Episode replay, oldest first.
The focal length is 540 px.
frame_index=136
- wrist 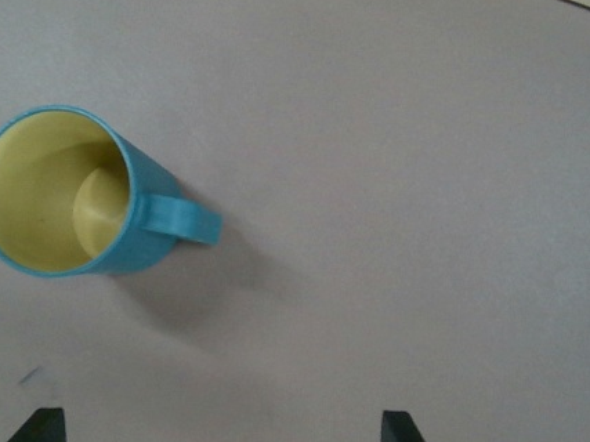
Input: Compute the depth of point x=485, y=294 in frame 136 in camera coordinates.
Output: 12.6 inches
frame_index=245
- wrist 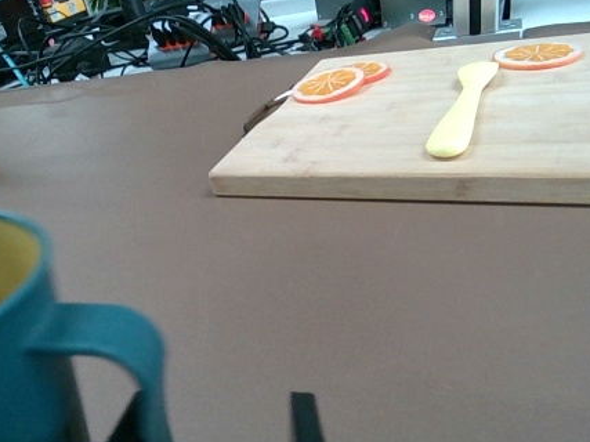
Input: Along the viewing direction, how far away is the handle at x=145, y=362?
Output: 4.3 inches
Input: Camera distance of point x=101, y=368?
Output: 8.9 inches
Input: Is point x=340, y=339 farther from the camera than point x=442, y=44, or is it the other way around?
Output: point x=442, y=44
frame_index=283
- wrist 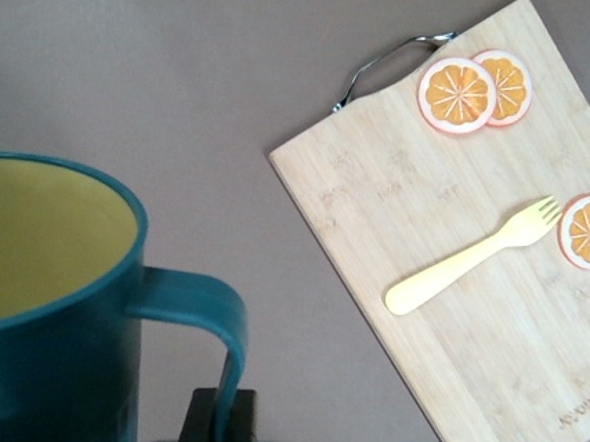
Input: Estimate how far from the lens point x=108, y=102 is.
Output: 15.3 inches
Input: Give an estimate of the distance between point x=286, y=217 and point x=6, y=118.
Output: 8.6 inches
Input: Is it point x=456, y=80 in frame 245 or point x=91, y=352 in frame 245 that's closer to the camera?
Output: point x=91, y=352 in frame 245
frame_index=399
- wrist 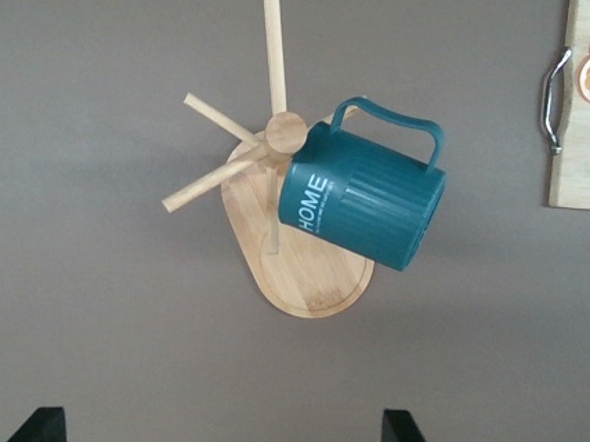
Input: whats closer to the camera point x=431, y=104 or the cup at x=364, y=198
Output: the cup at x=364, y=198
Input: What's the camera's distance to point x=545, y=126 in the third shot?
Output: 17.0 inches
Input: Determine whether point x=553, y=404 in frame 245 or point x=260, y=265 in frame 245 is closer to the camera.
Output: point x=553, y=404 in frame 245
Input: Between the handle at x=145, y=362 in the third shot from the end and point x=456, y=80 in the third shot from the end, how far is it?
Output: 14.0 inches
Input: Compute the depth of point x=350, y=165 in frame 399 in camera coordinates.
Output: 14.3 inches
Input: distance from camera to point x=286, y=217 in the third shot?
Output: 16.2 inches
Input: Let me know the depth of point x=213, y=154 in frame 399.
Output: 23.5 inches
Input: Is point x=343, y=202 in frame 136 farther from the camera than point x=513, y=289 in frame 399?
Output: no
